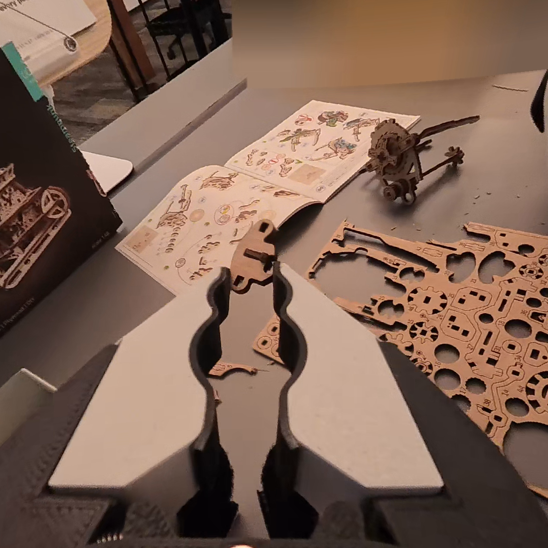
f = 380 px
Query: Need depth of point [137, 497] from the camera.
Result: 6.0 cm.
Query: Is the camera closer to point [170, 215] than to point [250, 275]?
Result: No.
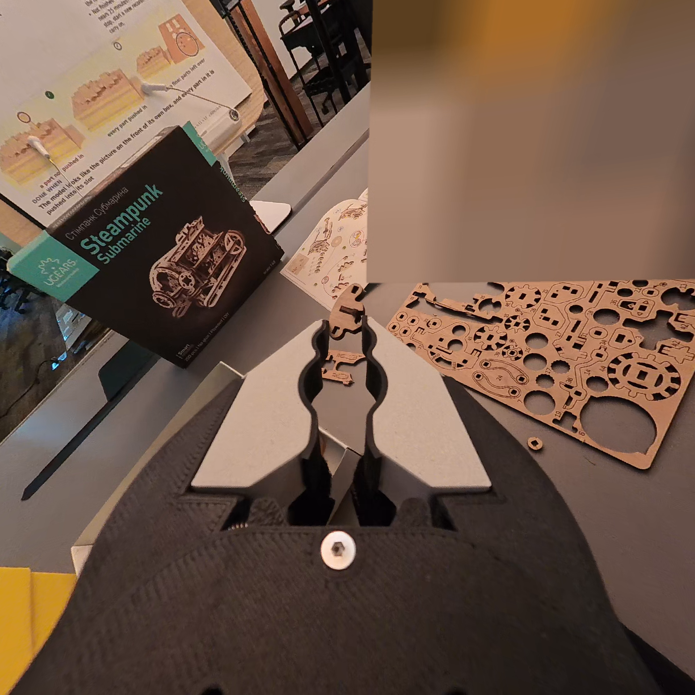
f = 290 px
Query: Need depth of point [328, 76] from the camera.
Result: 196.0 cm.
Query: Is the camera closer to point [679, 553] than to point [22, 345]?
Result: Yes.
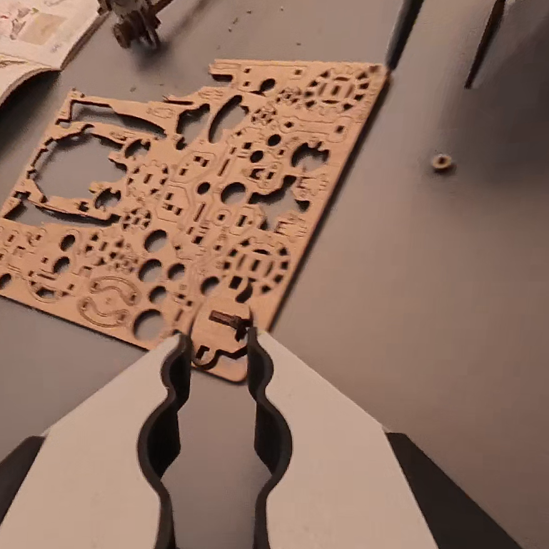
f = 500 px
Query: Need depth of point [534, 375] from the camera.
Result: 17.5 cm.
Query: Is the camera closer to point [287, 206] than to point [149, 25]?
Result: Yes.
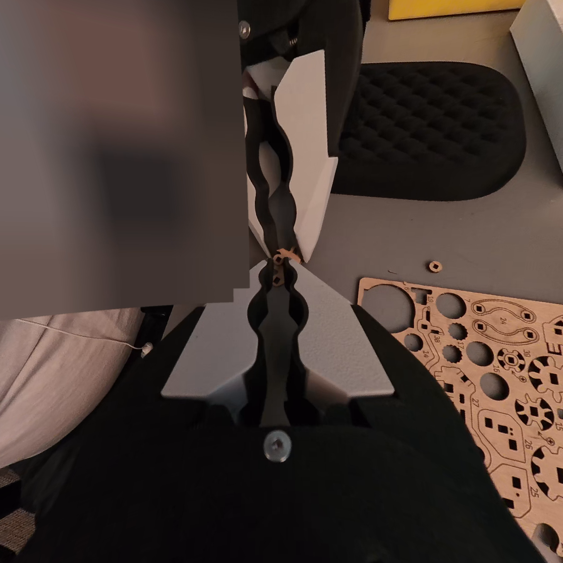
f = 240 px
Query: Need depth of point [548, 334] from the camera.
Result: 12.8 cm.
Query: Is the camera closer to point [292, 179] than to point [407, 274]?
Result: Yes.
